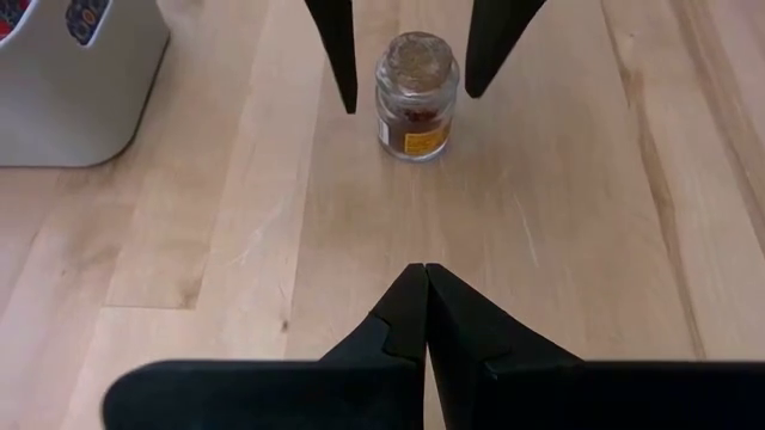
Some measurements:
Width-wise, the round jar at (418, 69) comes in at 37 mm.
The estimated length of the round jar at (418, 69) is 63 mm.
